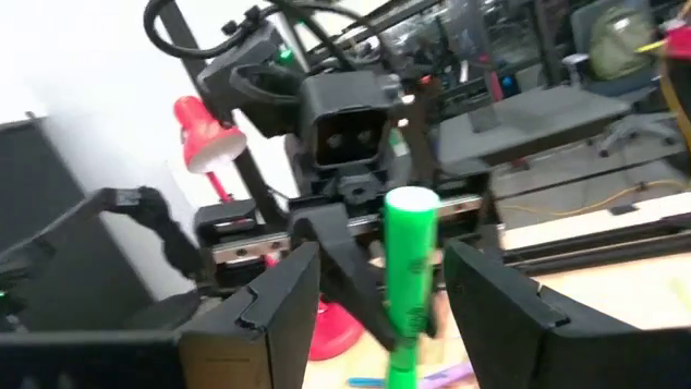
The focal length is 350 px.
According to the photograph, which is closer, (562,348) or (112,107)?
(562,348)

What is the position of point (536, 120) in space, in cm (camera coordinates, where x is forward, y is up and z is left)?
(101.5, 21.7, -55.9)

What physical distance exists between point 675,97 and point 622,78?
1.003m

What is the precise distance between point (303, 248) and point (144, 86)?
2.391m

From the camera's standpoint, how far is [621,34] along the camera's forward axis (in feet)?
9.000

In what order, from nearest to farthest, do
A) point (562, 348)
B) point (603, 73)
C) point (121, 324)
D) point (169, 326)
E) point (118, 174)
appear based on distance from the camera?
point (562, 348)
point (169, 326)
point (121, 324)
point (118, 174)
point (603, 73)

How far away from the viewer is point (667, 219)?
1.918 feet

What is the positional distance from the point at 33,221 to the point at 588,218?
2.363m

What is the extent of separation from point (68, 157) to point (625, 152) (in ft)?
13.374

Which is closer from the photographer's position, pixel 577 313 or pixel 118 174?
pixel 577 313

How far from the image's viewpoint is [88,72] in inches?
80.16

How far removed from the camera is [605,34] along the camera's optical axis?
282.2cm

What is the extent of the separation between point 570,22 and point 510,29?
1.597 ft

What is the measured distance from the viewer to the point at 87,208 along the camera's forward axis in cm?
74.5

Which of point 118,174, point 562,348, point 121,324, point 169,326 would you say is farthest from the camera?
point 118,174

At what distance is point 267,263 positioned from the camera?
209 mm

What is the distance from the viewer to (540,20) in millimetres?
1216

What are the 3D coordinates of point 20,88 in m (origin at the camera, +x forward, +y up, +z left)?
(2.058, 0.612, 1.888)

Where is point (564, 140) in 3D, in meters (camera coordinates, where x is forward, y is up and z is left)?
(0.888, 0.140, -0.560)

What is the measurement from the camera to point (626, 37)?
2724 mm

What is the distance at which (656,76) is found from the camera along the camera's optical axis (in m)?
2.739

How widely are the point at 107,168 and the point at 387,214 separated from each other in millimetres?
2560

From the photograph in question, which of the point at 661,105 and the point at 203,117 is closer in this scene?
the point at 203,117
